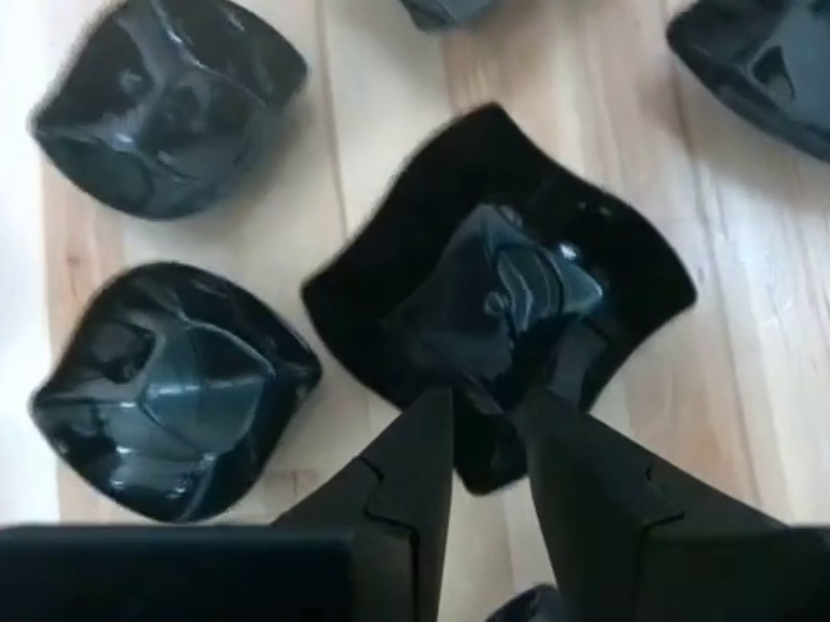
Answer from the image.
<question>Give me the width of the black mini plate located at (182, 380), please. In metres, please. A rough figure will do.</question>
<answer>0.08 m.</answer>
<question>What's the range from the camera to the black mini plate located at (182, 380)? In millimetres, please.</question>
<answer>197 mm.</answer>
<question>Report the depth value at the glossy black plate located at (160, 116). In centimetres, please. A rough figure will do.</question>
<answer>20 cm.</answer>
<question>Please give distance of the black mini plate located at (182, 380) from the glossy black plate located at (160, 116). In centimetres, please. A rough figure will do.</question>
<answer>10 cm.</answer>
